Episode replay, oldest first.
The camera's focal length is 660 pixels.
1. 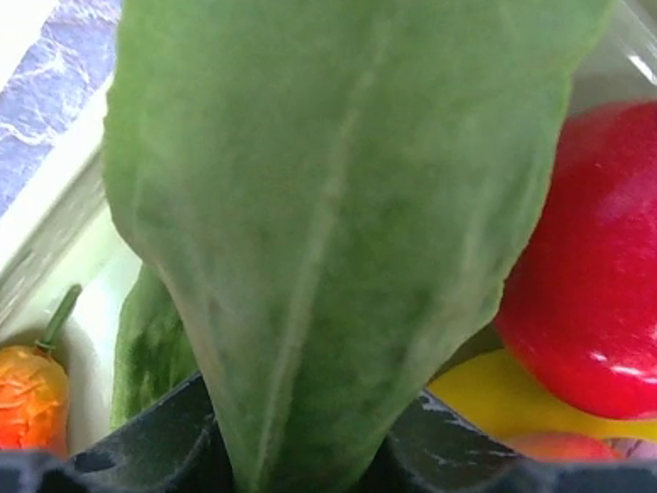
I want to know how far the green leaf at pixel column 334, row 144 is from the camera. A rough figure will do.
0.06 metres
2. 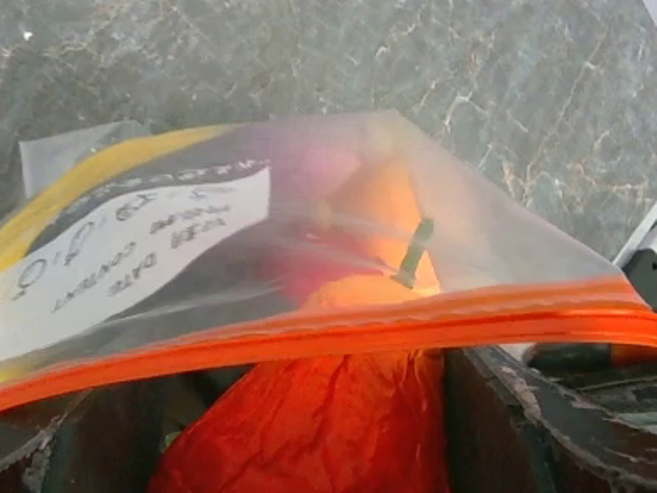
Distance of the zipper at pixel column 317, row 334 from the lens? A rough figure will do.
0.09 metres
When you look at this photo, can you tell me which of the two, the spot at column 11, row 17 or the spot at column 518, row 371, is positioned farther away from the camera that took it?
the spot at column 11, row 17
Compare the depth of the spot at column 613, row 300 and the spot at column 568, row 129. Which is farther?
the spot at column 568, row 129
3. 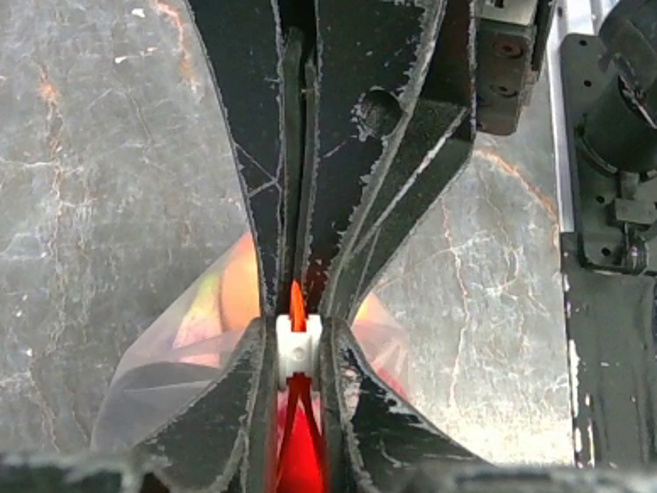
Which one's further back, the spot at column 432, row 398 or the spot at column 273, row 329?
the spot at column 432, row 398
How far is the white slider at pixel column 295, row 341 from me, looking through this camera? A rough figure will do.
0.13 metres
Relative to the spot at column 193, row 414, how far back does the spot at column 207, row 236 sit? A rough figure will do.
0.34 metres
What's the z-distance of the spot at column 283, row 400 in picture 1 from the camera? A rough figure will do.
0.07 metres
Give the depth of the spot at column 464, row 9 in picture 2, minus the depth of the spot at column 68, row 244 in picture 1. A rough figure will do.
0.26 metres
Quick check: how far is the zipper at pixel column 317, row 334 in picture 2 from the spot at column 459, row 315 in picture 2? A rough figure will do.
0.02 metres
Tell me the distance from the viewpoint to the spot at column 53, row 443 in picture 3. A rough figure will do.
0.37 metres
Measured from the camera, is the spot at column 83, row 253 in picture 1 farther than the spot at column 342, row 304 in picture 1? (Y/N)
Y
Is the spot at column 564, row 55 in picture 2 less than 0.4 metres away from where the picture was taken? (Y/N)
N
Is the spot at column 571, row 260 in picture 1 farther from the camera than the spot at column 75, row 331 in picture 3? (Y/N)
N
